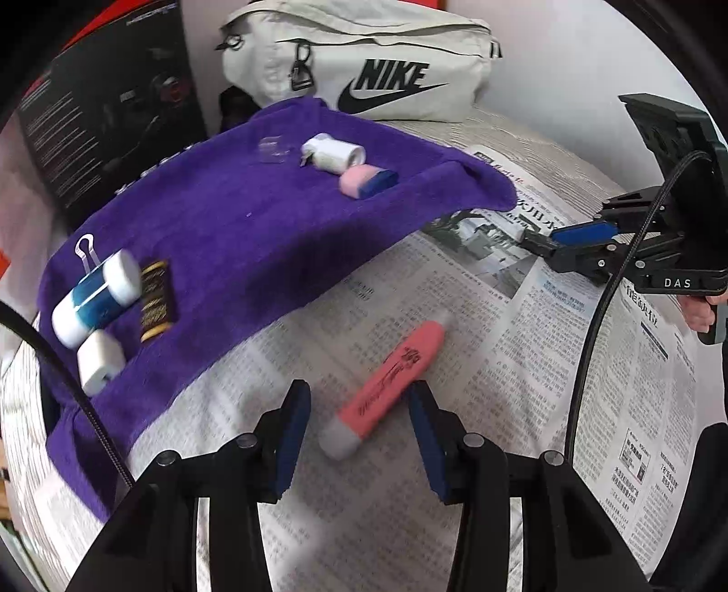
Q1. Find out if point column 321, row 179 is farther than 400 millimetres from the camera
Answer yes or no.
A1. no

Q2. Checking: how far is point column 569, row 335 from my camera right now? (Unit: mm) Number only.
A2. 137

Q3. Distance between point column 235, row 129 and point column 520, row 233 please
(Unit: mm) Number only.
A3. 286

Q4. I want the one farther from the camera, point column 221, row 359 or point column 520, row 233.
A4. point column 520, row 233

Q5. how far away is point column 235, row 129 from the camera in this shot
(Unit: mm) Number only.
A5. 218

Q6. Along the viewing direction, how far away is point column 168, row 283? (Unit: mm) Number only.
A6. 148

Q7. camera to point column 477, row 384 distance pls
(Unit: mm) Number only.
A7. 127

Q8. In the actual world, point column 168, row 283 is how far from point column 477, row 384? (Unit: mm) Number only.
A8. 190

